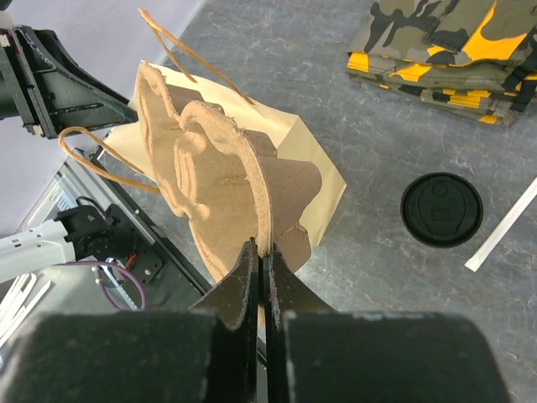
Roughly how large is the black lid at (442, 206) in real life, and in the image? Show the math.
Real span: about 8.5 cm
Edge pixels: (442, 173), (442, 247)
Span in the image = 247 - 173 = 74 px
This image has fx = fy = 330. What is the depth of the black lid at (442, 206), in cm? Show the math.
Distance = focal length * real span / span in the image = 330 * 8.5 / 74 = 37.9 cm
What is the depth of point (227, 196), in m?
0.206
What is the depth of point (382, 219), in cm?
49.8
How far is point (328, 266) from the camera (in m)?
0.514
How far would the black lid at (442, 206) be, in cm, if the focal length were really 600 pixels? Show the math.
Distance = focal length * real span / span in the image = 600 * 8.5 / 74 = 68.9 cm
